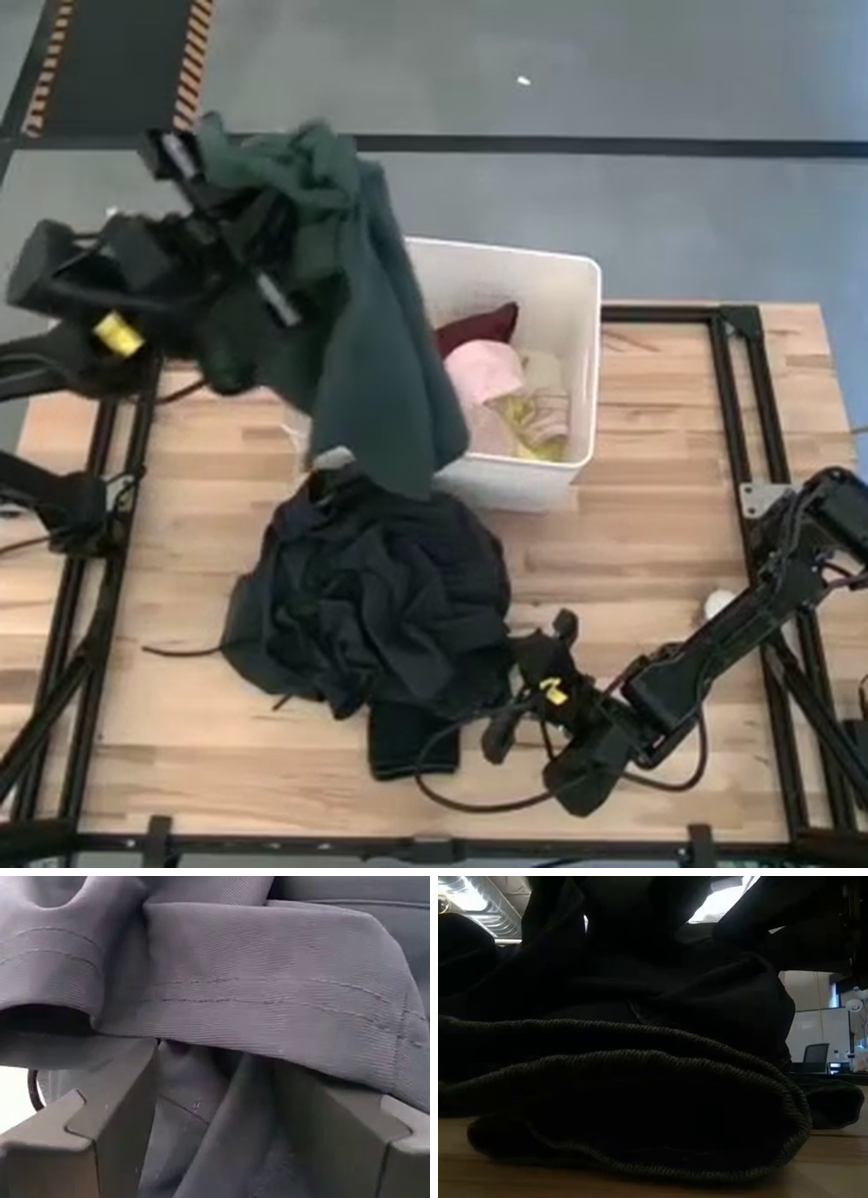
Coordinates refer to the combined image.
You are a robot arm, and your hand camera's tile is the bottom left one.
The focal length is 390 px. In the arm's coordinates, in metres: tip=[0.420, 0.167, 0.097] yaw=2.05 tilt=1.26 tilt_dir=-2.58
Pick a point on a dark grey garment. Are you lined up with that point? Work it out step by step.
Dark grey garment: at (211, 1080)
Spot straight below the gripper: (218, 1065)
Error right in the picture ≈ -0.001 m
Error up in the picture ≈ -0.009 m
Picture right, in the arm's axes = (cos(yaw), sin(yaw)) = (cos(2.05), sin(2.05)) = (-0.461, 0.887)
Picture up, in the arm's axes = (-sin(yaw), cos(yaw)) = (-0.887, -0.461)
Move = error right × picture right + error up × picture up = -0.001 × (-0.461, 0.887) + (-0.009) × (-0.887, -0.461) = (0.008, 0.003) m
Goal = tip + move = (0.420, 0.167) + (0.008, 0.003) = (0.428, 0.170) m
Length of the move = √(0.008² + 0.003²) = 0.009 m
Lined up (within 0.02 m)? 0.009 < 0.02, so yes
